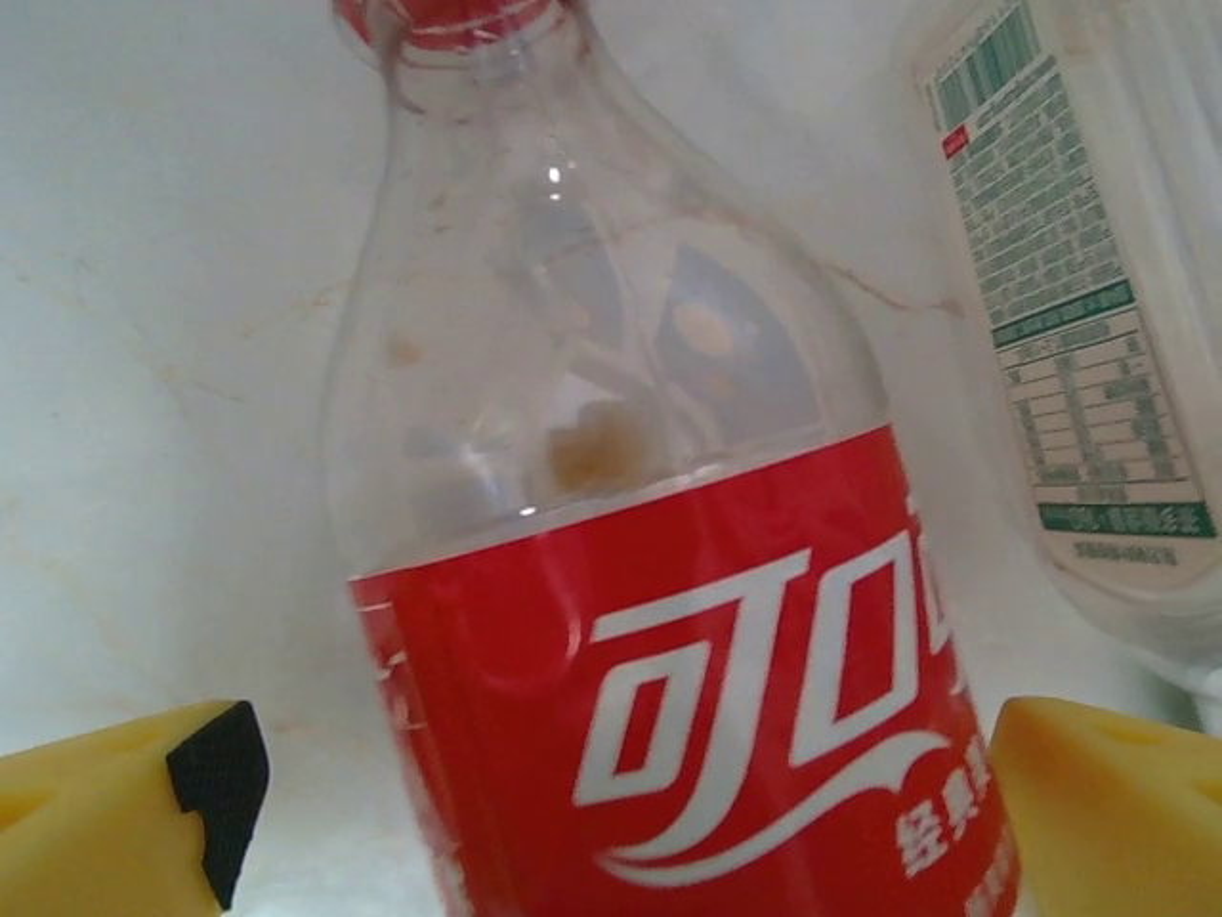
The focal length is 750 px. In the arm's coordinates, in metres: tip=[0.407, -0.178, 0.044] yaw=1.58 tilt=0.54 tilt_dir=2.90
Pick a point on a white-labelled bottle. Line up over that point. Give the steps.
White-labelled bottle: pixel (1089, 304)
Where the gripper would land: (624, 737)
Error right in the image ≈ 0.060 m
Error up in the image ≈ 0.053 m
Image right, in the arm's axes = (cos(yaw), sin(yaw)) = (cos(1.58), sin(1.58)) = (-0.009, 1.000)
Image up, in the arm's axes = (-sin(yaw), cos(yaw)) = (-1.000, -0.009)
Move = error right × image right + error up × image up = 0.060 × (-0.009, 1.000) + 0.053 × (-1.000, -0.009) = (-0.054, 0.060) m
Goal = tip + move = (0.407, -0.178) + (-0.054, 0.060) = (0.353, -0.118) m
Length of the move = √((-0.054)² + 0.060²) = 0.081 m
Lined up before moving (within 0.02 m)? 0.081 ≥ 0.02, so no
